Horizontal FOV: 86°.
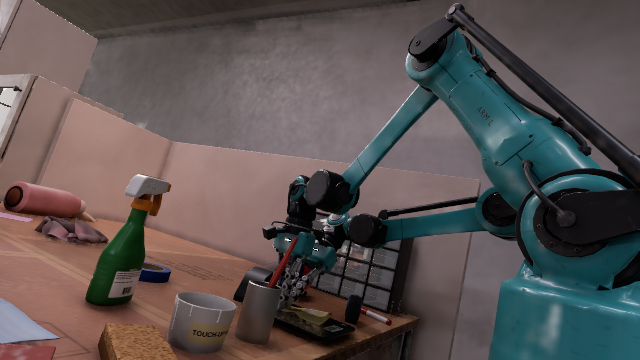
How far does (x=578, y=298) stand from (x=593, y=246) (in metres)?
0.046

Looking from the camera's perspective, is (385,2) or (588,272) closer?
(588,272)

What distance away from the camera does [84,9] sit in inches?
205.73

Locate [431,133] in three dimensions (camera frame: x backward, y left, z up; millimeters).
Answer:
(-2942, -951, 397)

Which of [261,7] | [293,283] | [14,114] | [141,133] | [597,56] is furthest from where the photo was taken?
[261,7]

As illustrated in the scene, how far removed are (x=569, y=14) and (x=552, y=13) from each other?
0.116 meters

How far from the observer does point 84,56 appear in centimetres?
236.3

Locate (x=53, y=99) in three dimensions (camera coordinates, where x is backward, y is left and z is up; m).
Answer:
(-1.713, 1.324, 0.400)

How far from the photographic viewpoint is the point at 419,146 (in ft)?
9.709

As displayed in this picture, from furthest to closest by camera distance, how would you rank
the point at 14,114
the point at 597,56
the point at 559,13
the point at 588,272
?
the point at 559,13, the point at 597,56, the point at 14,114, the point at 588,272

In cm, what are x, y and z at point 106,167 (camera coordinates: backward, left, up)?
(-192.4, 119.1, 7.0)

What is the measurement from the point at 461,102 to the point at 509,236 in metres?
0.321

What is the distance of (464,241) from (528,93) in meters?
1.952

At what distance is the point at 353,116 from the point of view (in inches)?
131.44

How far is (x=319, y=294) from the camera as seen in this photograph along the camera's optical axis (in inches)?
49.26

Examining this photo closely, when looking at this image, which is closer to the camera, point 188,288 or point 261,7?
point 188,288

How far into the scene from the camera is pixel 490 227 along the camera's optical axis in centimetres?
66.3

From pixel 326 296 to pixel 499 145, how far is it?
97.3 centimetres

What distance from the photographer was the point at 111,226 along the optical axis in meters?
1.705

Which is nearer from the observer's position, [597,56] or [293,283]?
[293,283]

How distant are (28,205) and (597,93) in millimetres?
3392

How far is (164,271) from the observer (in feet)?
2.722

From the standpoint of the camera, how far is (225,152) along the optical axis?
6.627ft
